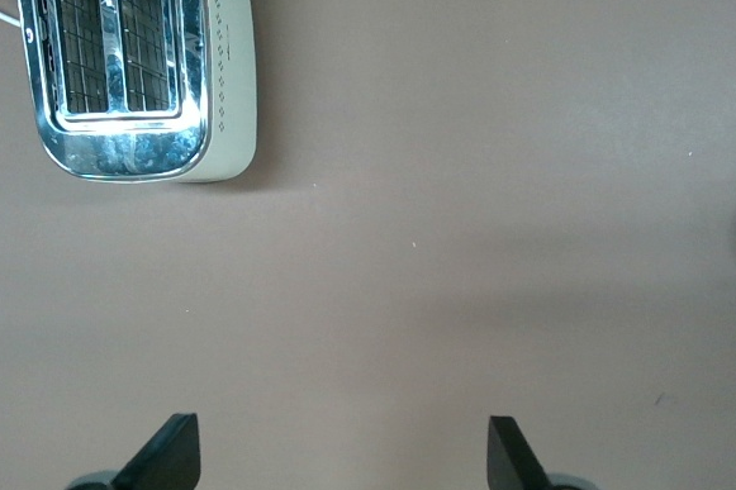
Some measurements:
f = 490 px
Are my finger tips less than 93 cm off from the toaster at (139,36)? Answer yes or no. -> Yes.
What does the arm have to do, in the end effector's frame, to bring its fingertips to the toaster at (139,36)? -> Left by 19.5 cm, then up by 23.4 cm, then forward by 28.3 cm.
